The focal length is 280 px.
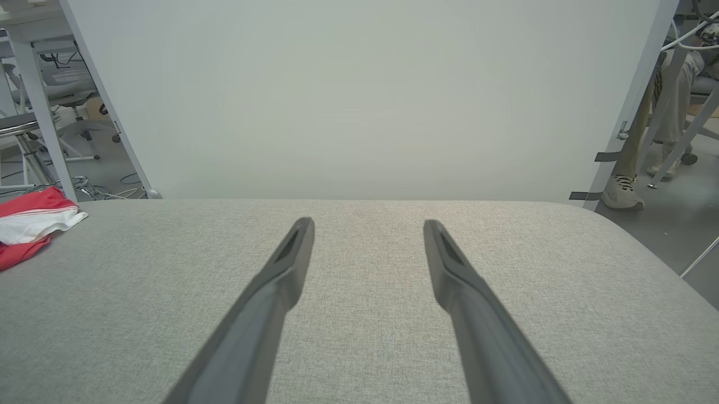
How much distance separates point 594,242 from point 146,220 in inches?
26.24

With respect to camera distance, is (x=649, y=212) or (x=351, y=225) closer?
(x=351, y=225)

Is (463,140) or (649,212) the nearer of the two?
(463,140)

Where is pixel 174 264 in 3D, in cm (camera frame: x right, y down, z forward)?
(-23.0, 8.0, 33.9)

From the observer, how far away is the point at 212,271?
1.065ft

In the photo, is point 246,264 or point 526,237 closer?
point 246,264

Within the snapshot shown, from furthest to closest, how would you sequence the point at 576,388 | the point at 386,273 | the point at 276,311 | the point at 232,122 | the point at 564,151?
the point at 232,122 > the point at 564,151 > the point at 386,273 > the point at 576,388 > the point at 276,311

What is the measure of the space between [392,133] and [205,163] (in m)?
0.515

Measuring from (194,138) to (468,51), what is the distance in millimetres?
678

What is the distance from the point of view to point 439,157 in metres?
0.621

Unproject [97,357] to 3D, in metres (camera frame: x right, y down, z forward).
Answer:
(-0.238, 0.143, 0.238)

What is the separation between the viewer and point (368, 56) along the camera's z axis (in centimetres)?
54.2

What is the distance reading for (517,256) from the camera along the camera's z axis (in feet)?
1.093

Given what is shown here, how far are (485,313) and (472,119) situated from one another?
1.882ft

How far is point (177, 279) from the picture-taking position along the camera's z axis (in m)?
0.316

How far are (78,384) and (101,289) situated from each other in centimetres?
12.0

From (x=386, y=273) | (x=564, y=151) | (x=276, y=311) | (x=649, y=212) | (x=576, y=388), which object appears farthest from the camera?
(x=649, y=212)

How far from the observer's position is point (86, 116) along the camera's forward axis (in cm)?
219.0

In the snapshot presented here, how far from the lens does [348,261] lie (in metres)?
0.332

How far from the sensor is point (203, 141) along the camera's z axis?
0.714 meters

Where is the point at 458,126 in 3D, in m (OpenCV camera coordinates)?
(0.210, -0.155, 0.579)

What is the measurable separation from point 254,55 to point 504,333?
0.667m

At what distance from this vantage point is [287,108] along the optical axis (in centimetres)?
62.6
